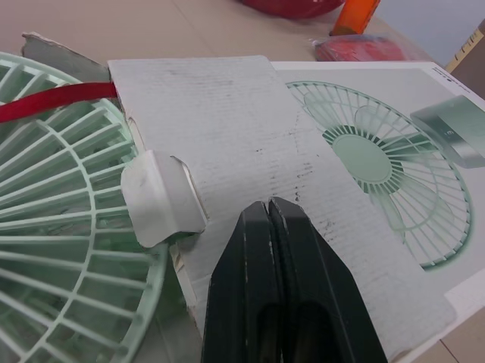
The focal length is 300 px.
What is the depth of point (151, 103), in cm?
12.4
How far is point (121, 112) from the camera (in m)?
0.122
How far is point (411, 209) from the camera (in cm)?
12.5
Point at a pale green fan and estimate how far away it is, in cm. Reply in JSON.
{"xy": [413, 184], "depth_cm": 13.6}
